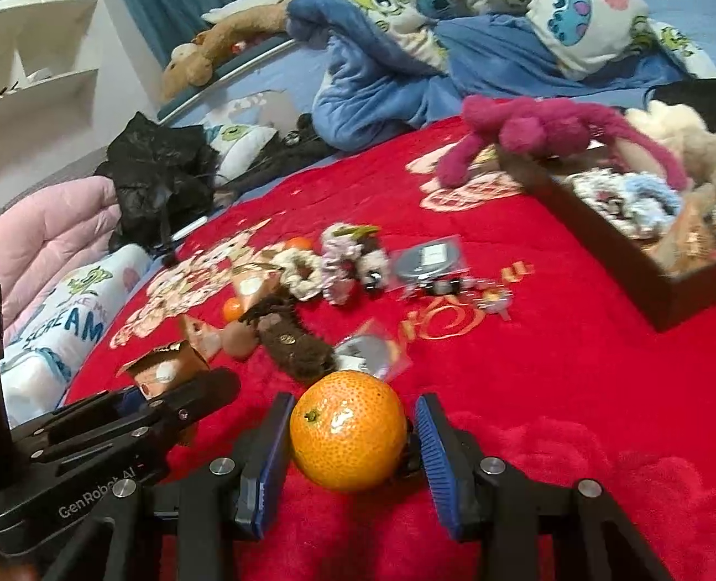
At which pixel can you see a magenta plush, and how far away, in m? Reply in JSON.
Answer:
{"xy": [523, 132], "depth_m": 0.261}

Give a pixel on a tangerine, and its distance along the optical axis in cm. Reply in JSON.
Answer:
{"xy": [349, 429], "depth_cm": 8.9}

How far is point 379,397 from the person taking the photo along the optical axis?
3.84 inches

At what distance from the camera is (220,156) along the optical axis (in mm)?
1166

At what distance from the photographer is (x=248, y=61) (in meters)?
1.116

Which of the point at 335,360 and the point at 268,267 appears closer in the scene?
the point at 335,360

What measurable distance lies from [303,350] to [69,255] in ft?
3.794

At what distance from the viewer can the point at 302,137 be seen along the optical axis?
1.104m

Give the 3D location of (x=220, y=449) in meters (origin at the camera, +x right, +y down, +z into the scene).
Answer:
(-0.094, 0.107, 0.201)

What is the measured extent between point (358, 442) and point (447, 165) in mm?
359

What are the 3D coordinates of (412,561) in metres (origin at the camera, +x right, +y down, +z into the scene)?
(0.023, 0.110, 0.105)

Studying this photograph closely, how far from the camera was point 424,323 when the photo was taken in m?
0.208

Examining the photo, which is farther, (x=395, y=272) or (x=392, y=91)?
(x=392, y=91)

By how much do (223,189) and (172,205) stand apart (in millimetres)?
199

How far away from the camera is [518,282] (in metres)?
0.210

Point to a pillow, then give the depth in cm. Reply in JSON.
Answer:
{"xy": [69, 319], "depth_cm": 50.8}

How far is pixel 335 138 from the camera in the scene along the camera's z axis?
82.8 centimetres

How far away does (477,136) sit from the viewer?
356mm

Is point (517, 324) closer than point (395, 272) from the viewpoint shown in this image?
Yes

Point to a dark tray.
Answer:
(650,292)

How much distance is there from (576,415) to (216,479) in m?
0.149
